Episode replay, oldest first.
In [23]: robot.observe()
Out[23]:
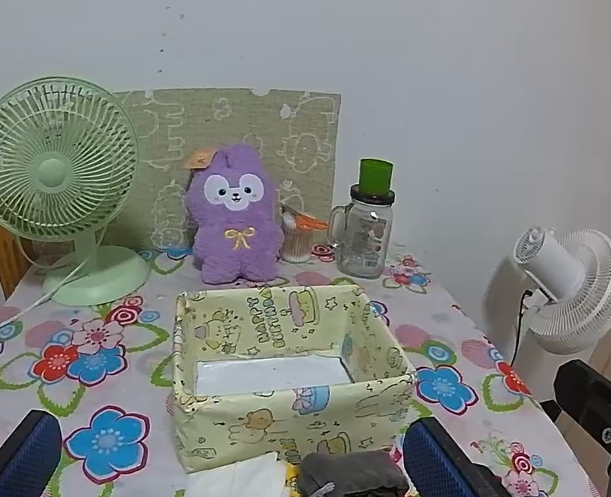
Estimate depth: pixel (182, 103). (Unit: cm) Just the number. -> 62.0
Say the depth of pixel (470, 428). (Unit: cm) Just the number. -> 38.8
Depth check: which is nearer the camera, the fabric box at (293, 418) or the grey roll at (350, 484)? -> grey roll
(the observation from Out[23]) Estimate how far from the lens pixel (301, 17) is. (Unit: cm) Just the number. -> 60.7
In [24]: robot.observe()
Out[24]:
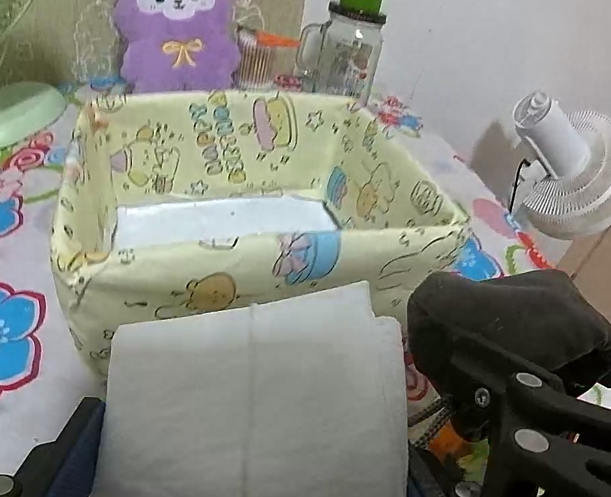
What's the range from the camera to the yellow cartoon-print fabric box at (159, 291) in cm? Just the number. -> 14.5
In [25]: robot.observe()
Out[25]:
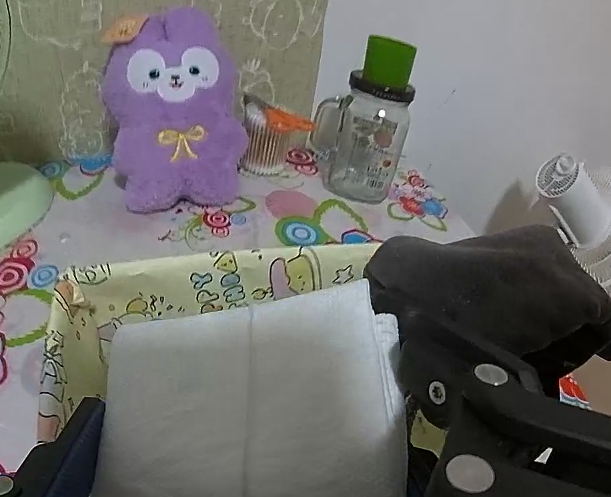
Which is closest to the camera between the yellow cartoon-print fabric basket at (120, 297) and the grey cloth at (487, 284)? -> grey cloth
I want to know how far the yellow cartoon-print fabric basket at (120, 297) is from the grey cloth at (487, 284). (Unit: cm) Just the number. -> 17.5
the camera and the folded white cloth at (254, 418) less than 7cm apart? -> No
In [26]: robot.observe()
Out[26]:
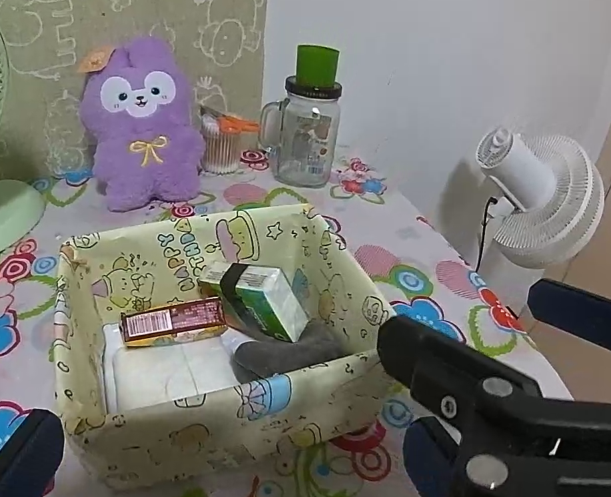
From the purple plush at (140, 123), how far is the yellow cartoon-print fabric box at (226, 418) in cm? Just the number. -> 37.0
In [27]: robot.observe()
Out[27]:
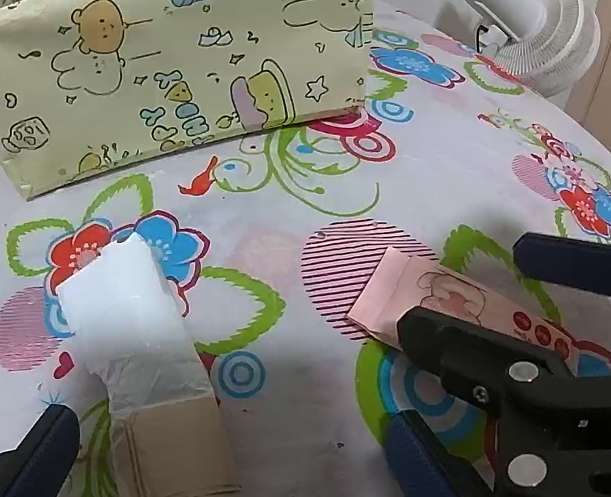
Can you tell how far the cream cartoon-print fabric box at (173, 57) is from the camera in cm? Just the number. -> 15.7
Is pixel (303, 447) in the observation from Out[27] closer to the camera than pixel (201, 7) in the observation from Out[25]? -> Yes
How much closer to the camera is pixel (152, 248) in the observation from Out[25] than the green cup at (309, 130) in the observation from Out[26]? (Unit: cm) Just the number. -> 15.3
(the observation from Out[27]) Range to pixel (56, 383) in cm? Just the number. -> 11.3
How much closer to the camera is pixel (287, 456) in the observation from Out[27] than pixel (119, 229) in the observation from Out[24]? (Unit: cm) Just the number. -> 16.2
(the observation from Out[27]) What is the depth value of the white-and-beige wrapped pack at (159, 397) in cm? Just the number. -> 10.2
